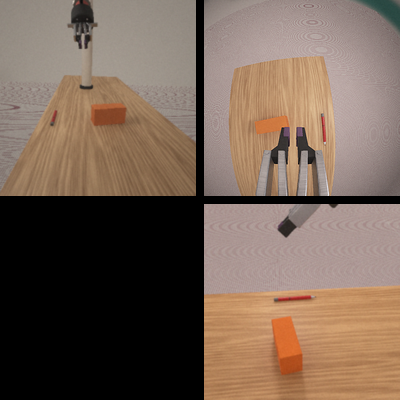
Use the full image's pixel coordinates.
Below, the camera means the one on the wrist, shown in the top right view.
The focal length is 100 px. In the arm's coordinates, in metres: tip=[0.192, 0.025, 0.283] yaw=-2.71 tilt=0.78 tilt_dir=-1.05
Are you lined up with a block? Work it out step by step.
Block: at (271, 125)
Spot straight below the gripper: (298, 124)
Offset right in the image ≈ -0.094 m
Offset up in the image ≈ 0.000 m
Image right, in the arm's axes = (cos(yaw), sin(yaw)) = (cos(-2.71), sin(-2.71)) = (-0.908, -0.418)
Image up, in the arm's axes = (-sin(yaw), cos(yaw)) = (0.418, -0.908)
Move = offset right × image right + offset up × image up = -0.094 × (-0.908, -0.418) + 0.000 × (0.418, -0.908) = (0.085, 0.039) m
Goal = tip + move = (0.192, 0.025) + (0.085, 0.039) = (0.277, 0.064) m
Distance to move = √(0.085² + 0.039²) = 0.094 m
Lined up (within 0.02 m)? 0.094 ≥ 0.02, so no
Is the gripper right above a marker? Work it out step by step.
Marker: at (323, 128)
Spot straight below the gripper: (298, 124)
Offset right in the image ≈ 0.103 m
Offset up in the image ≈ -0.016 m
Image right, in the arm's axes = (cos(yaw), sin(yaw)) = (cos(-2.71), sin(-2.71)) = (-0.908, -0.418)
Image up, in the arm's axes = (-sin(yaw), cos(yaw)) = (0.418, -0.908)
Move = offset right × image right + offset up × image up = 0.103 × (-0.908, -0.418) + (-0.016) × (0.418, -0.908) = (-0.100, -0.029) m
Goal = tip + move = (0.192, 0.025) + (-0.100, -0.029) = (0.092, -0.004) m
Distance to move = √((-0.100)² + (-0.029)²) = 0.104 m
Lined up (within 0.02 m)? 0.104 ≥ 0.02, so no
